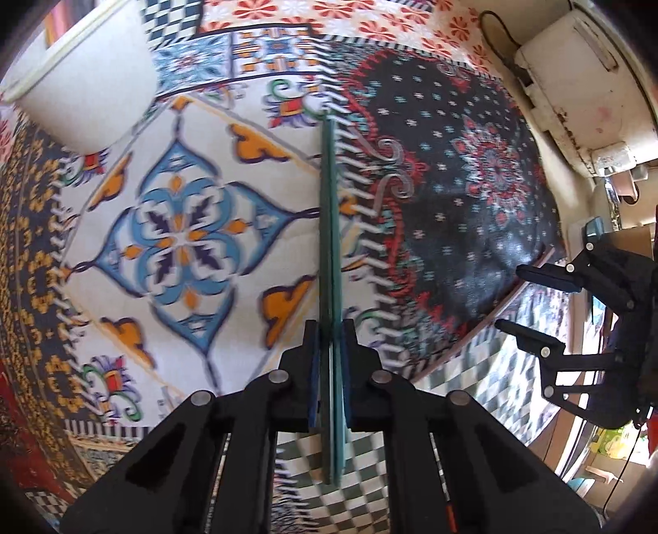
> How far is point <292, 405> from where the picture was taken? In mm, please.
69 mm.
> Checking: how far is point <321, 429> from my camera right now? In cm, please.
12.3 cm.
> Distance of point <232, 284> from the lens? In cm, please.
12.0 cm.
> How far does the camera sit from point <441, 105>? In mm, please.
165 mm.
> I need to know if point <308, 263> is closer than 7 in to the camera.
Yep.
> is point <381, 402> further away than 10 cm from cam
Nope.
